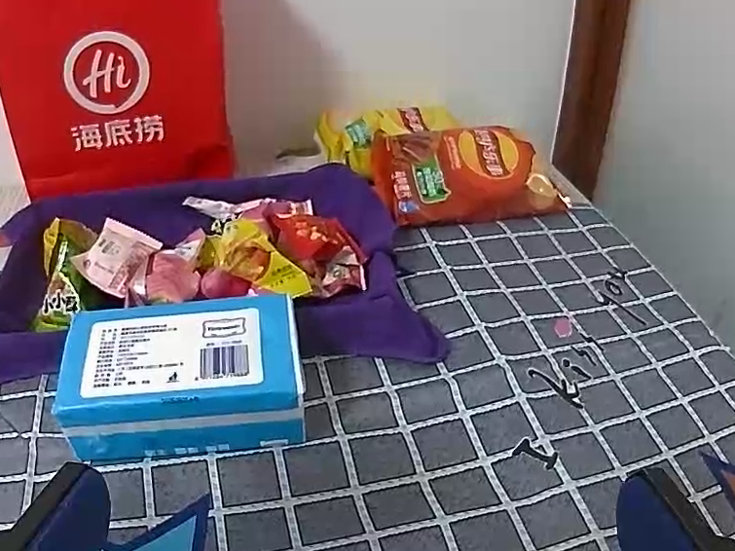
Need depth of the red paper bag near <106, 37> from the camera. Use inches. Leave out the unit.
18.6

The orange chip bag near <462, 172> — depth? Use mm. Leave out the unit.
570

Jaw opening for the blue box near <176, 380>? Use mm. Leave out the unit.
98

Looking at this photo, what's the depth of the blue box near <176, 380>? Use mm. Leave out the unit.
342

